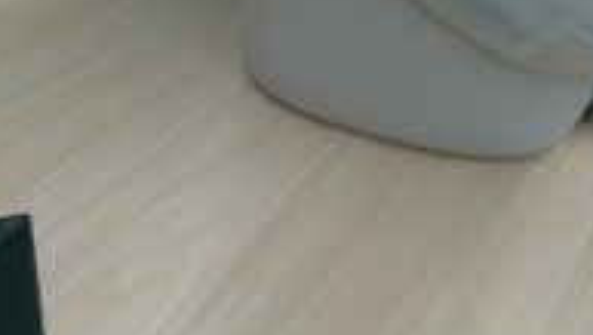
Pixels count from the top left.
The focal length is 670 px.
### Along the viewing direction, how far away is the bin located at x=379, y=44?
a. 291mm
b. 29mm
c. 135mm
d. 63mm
a. 291mm

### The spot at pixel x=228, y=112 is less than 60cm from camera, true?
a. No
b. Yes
b. Yes

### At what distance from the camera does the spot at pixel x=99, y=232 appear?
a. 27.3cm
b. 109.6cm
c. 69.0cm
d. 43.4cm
a. 27.3cm

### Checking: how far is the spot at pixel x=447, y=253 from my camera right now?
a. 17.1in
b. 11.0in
b. 11.0in

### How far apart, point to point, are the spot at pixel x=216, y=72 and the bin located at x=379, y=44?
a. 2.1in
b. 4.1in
b. 4.1in

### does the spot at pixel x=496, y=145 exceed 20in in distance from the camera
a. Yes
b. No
b. No

